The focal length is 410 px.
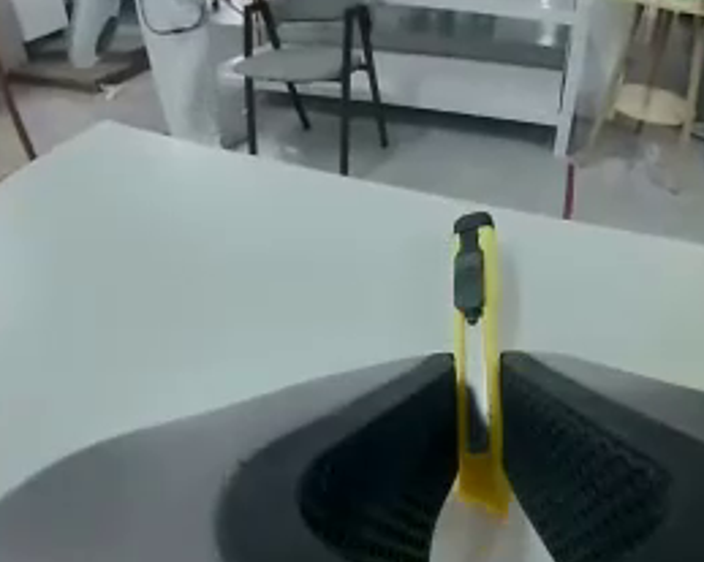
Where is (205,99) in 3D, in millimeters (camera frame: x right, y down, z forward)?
(-582, -644, 1474)

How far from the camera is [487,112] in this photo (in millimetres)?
1560

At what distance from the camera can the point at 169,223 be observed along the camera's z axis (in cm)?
20.4

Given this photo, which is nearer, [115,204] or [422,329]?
[422,329]

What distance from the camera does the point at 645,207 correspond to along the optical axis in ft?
4.108

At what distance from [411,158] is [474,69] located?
69.8 cm

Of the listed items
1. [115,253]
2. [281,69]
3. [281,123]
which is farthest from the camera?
[281,123]

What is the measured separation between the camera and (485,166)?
61.08 inches

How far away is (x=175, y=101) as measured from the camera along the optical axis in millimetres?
1448

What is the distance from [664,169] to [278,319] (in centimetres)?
187.0

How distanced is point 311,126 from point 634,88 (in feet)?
5.159

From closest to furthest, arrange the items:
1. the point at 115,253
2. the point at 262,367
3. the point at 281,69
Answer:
the point at 262,367
the point at 115,253
the point at 281,69

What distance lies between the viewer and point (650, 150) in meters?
1.471

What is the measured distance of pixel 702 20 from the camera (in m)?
0.813

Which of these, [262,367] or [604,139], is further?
[604,139]

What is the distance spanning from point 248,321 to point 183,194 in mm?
101

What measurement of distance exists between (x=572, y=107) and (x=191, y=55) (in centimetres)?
147.6

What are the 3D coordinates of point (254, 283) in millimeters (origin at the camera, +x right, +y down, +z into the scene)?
(-38, 2, 170)

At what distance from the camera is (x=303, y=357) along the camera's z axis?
0.145 m

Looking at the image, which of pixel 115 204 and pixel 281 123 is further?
pixel 281 123

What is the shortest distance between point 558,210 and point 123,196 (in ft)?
4.604

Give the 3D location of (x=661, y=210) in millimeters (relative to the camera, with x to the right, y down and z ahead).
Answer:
(1135, -206, 1225)

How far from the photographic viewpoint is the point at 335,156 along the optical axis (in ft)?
5.746
